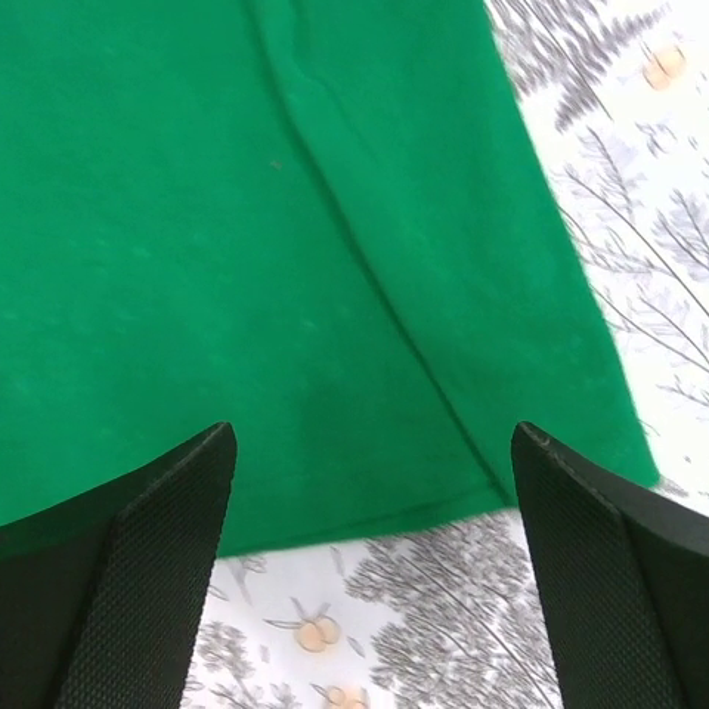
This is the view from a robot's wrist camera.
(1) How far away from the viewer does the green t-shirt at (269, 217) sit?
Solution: about 0.186 meters
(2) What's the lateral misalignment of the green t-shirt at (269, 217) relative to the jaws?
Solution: left 0.034 meters
